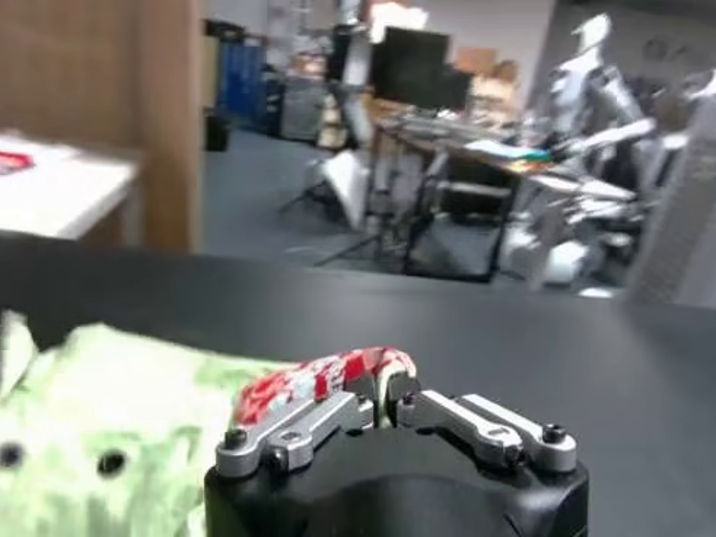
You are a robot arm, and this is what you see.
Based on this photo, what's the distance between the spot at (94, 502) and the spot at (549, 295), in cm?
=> Around 61.9 cm, point to point.
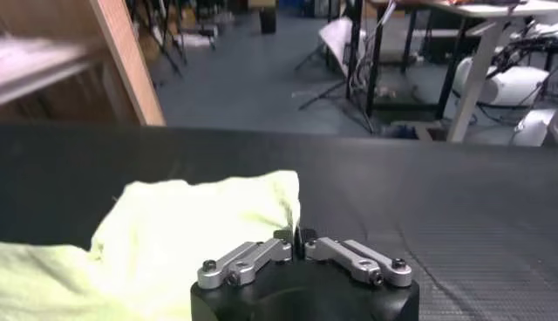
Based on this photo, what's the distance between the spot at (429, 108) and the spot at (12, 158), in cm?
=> Around 229.2 cm, point to point.
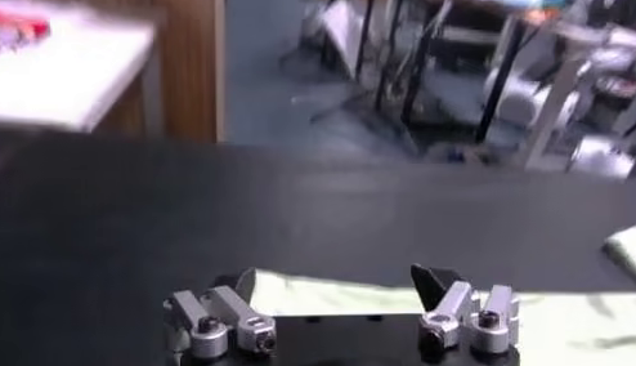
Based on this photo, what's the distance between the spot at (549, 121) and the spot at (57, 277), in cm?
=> Around 178.4 cm, point to point.
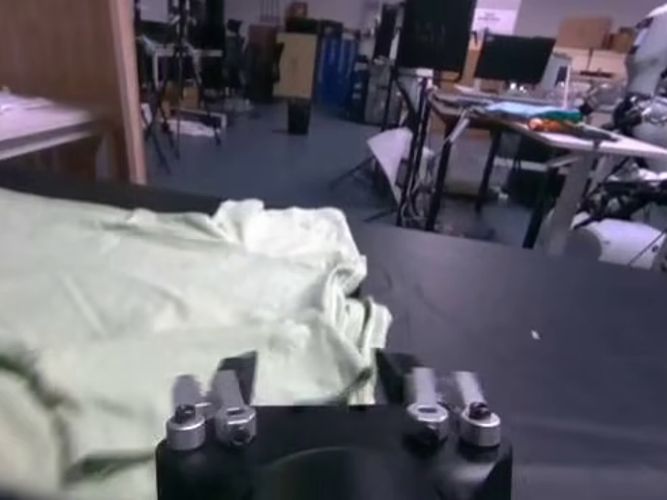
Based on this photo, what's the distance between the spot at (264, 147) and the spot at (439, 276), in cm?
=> Around 413.9 cm, point to point.
